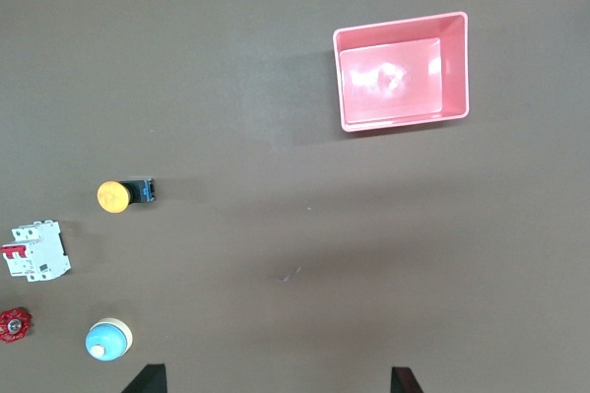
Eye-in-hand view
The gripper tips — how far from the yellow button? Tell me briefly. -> My estimate: 39 centimetres.
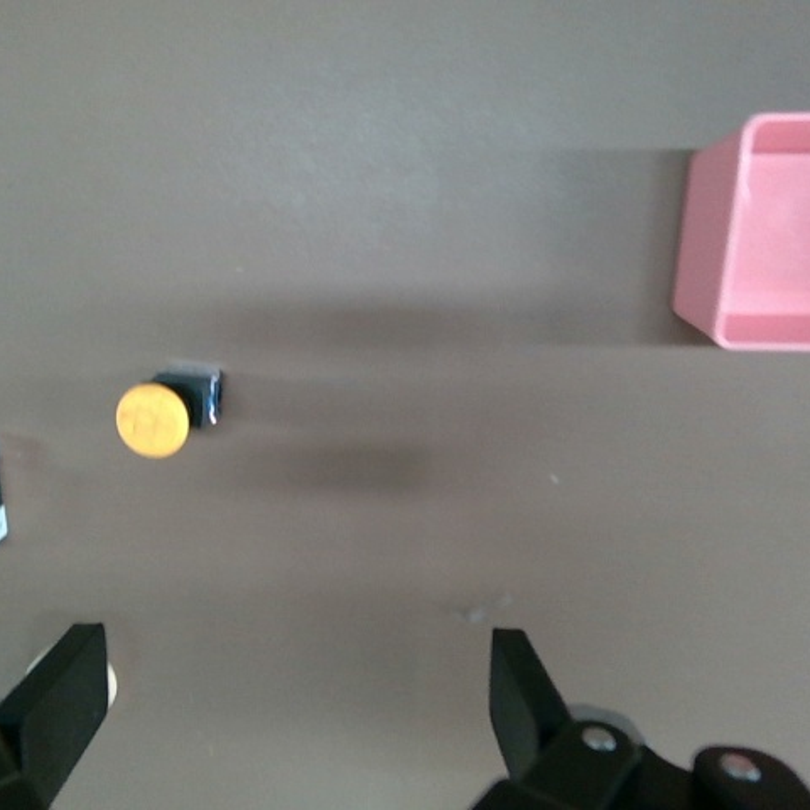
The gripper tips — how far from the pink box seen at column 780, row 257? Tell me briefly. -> My estimate: 37 centimetres.
